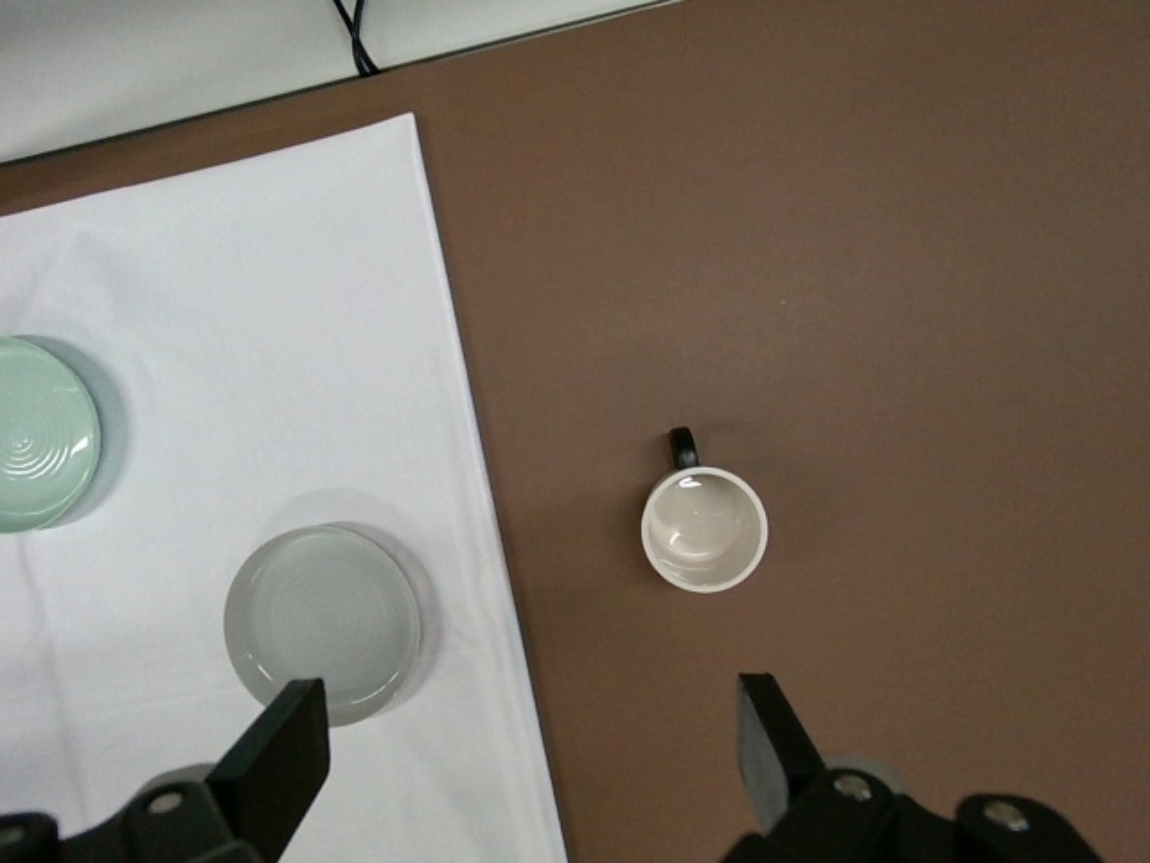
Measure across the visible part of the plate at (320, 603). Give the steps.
True size ≈ 18.7 cm
Opposite edges: (228, 592), (417, 652)
Size in the image = √((417 - 228)² + (652 - 592)²) = 198 px
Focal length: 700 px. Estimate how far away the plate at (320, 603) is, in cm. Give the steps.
Depth = focal length · true size / size in the image = 700 · 18.7 / 198 = 66.1 cm
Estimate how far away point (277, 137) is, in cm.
63.0
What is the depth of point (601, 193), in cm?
60.6
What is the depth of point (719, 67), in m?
0.59
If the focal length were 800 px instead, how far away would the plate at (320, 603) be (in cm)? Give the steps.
Depth = focal length · true size / size in the image = 800 · 18.7 / 198 = 75.6 cm
